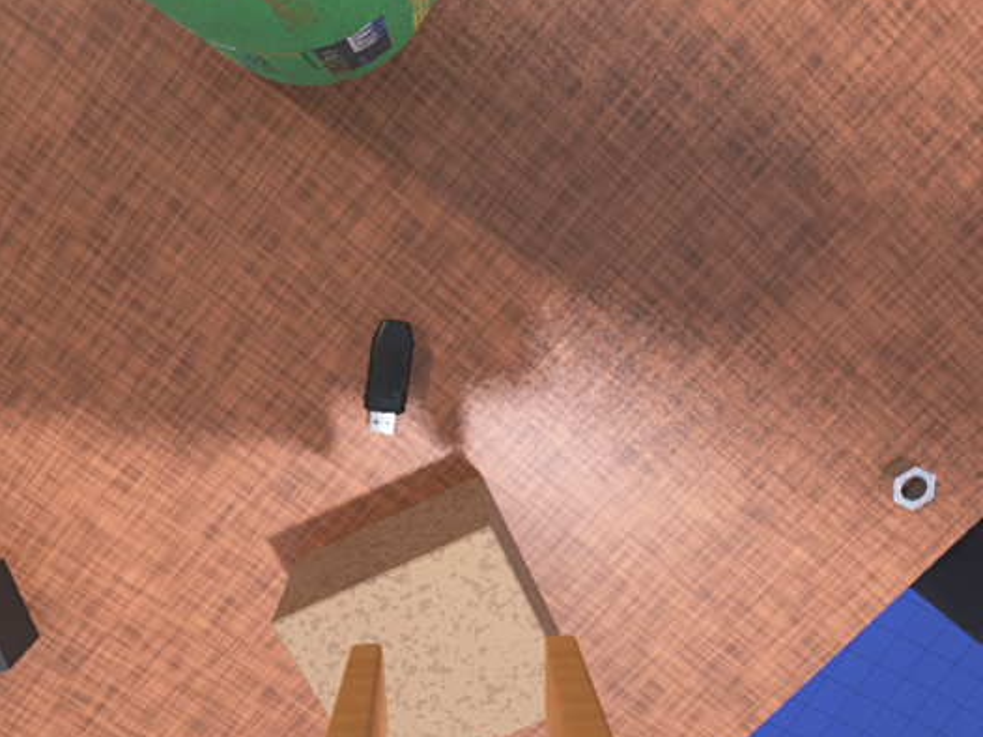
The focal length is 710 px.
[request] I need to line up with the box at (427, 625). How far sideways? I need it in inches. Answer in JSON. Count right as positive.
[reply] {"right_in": -0.3}
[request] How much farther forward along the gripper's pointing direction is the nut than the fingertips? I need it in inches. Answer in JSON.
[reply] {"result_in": 3.6}
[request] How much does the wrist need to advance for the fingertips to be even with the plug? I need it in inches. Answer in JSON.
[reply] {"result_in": 3.5}
